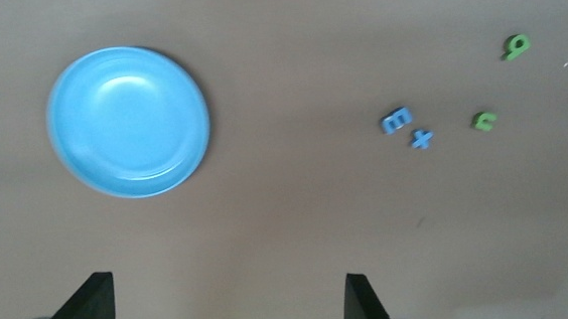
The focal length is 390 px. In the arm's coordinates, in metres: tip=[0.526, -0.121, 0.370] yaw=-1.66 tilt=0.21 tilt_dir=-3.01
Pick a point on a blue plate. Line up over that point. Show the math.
Blue plate: at (128, 126)
Spot straight below the gripper: (232, 114)
Offset right in the picture ≈ -0.139 m
Offset up in the picture ≈ -0.011 m
Picture right, in the arm's axes = (cos(yaw), sin(yaw)) = (cos(-1.66), sin(-1.66)) = (-0.089, -0.996)
Picture up, in the arm's axes = (-sin(yaw), cos(yaw)) = (0.996, -0.089)
Move = offset right × picture right + offset up × picture up = -0.139 × (-0.089, -0.996) + (-0.011) × (0.996, -0.089) = (0.001, 0.139) m
Goal = tip + move = (0.526, -0.121) + (0.001, 0.139) = (0.527, 0.018) m
Distance to move = √(0.001² + 0.139²) = 0.139 m
Lined up before the move (within 0.02 m)? 0.139 ≥ 0.02, so no
